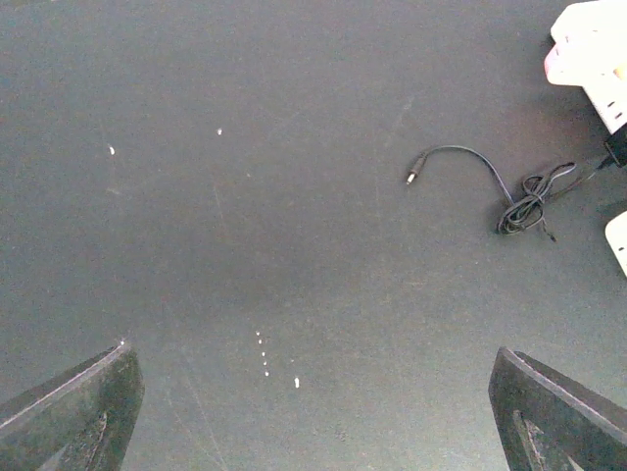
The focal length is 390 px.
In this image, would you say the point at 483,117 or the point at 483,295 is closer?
the point at 483,295

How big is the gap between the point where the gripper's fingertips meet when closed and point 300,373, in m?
0.167

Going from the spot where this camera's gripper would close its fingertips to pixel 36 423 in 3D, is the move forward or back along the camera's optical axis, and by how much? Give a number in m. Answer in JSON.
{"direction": "back", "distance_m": 0.034}

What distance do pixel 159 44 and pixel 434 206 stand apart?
28.2 centimetres

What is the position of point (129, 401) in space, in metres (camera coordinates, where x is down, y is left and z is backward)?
(0.038, 0.043, -0.089)

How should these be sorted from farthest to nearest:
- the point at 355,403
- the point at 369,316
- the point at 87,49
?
the point at 87,49 → the point at 369,316 → the point at 355,403

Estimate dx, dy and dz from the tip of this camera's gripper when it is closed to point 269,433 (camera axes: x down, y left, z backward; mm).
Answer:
(89, 28, -143)

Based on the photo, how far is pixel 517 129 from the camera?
33.7cm

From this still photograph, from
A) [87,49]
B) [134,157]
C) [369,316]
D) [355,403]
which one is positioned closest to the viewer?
[355,403]

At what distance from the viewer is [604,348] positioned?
271mm

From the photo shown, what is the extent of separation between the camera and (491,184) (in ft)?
1.031

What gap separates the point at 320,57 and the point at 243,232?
0.184 meters

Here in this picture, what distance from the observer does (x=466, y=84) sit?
351 mm

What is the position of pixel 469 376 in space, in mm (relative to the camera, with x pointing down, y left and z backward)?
(93, -105, -259)

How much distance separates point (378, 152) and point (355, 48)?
115 mm

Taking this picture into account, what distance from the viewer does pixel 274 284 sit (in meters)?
0.273

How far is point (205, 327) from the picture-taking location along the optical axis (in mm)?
260

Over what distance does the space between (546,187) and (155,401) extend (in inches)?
12.97

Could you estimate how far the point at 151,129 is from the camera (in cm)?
31.2

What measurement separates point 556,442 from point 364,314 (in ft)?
0.659

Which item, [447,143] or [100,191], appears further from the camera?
[447,143]

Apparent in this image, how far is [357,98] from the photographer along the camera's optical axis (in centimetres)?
33.7

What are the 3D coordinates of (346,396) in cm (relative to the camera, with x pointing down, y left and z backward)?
(10.3, -2.1, -25.0)

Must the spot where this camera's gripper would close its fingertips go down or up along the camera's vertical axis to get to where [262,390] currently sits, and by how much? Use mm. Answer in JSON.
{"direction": "down", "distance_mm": 65}

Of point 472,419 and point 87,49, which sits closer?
point 472,419

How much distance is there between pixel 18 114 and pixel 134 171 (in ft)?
0.371

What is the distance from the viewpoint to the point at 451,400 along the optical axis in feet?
0.829
